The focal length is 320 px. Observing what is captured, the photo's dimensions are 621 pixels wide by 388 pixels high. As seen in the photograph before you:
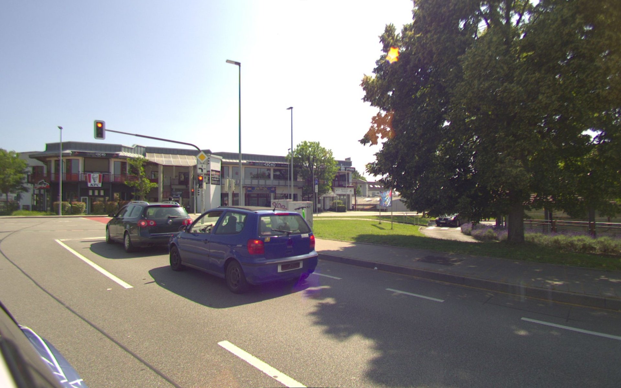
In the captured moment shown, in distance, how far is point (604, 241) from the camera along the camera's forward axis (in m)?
12.5

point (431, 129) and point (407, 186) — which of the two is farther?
point (407, 186)

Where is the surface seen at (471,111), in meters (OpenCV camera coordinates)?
(4.33, -2.07, 8.42)

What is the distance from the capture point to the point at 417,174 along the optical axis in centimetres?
1081

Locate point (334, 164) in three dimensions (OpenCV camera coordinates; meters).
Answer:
(4.47, -4.19, 49.36)

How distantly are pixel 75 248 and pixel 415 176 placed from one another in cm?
1205

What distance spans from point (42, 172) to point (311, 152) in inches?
1557

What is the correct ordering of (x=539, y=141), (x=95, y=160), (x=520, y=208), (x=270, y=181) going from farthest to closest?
(x=270, y=181) > (x=95, y=160) > (x=520, y=208) > (x=539, y=141)

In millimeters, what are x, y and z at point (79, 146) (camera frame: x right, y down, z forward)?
(-28330, -5627, 40377)

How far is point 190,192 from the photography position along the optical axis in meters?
46.0

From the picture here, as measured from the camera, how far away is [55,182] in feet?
134

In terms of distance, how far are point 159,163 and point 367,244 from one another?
134 ft

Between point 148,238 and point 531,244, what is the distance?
11.2 m

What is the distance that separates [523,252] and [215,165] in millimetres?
41576

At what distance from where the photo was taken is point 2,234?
14.5 m

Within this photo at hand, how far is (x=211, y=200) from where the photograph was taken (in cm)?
4407

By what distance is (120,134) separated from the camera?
63.4ft

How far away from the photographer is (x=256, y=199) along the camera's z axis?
51.0m

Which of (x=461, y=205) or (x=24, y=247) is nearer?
(x=461, y=205)

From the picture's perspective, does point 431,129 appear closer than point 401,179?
Yes

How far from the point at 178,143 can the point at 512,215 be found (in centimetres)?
1841

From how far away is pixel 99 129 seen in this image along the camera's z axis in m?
18.6

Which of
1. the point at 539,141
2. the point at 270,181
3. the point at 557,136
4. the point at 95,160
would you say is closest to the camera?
the point at 539,141
